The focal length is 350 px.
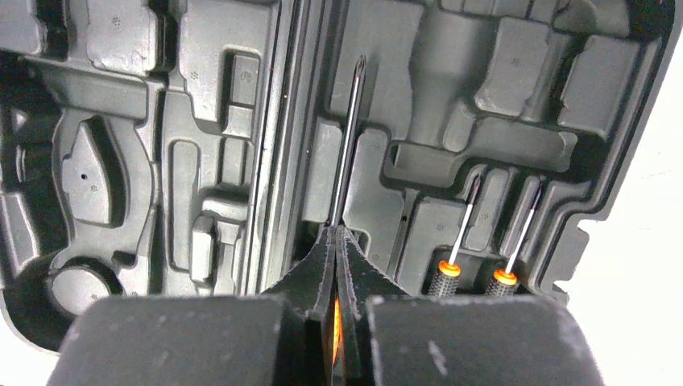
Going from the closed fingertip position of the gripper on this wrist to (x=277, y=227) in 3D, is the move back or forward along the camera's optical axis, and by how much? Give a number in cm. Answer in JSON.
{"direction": "forward", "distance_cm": 2.2}

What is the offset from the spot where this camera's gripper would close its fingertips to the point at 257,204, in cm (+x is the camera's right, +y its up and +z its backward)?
(-3.8, 1.2, -1.7)

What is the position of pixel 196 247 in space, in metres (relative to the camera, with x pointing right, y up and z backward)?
(-0.075, -0.028, -0.181)

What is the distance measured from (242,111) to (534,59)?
5.14 inches

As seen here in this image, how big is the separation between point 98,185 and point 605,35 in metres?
0.247

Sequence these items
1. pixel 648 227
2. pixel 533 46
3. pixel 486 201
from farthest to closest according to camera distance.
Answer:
1. pixel 648 227
2. pixel 486 201
3. pixel 533 46

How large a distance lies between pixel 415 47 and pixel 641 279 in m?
0.189

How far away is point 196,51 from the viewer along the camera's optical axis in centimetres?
15.1

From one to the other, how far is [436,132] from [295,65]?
0.239 feet

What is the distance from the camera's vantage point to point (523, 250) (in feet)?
0.566

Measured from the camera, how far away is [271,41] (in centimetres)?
14.4

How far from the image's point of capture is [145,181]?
19.0 centimetres

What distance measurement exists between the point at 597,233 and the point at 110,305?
23.2 centimetres

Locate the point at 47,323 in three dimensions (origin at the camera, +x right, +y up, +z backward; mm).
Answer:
(-175, -78, -206)

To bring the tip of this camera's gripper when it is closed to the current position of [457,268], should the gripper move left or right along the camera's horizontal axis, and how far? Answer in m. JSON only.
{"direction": "right", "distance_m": 0.061}

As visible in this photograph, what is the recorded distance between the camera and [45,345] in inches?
7.92

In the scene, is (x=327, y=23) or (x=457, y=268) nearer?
(x=327, y=23)

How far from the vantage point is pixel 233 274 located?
0.611 feet

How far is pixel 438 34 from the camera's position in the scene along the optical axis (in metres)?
0.157

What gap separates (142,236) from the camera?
19.3 cm

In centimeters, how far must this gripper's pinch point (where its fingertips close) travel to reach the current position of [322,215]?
2.6

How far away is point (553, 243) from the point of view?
16.2 centimetres

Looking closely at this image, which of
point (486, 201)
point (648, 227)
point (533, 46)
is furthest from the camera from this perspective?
point (648, 227)

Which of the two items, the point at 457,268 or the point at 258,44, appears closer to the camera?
the point at 258,44

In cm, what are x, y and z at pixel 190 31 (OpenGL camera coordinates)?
(-6.4, 7.0, -14.9)

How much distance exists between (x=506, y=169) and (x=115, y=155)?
0.652ft
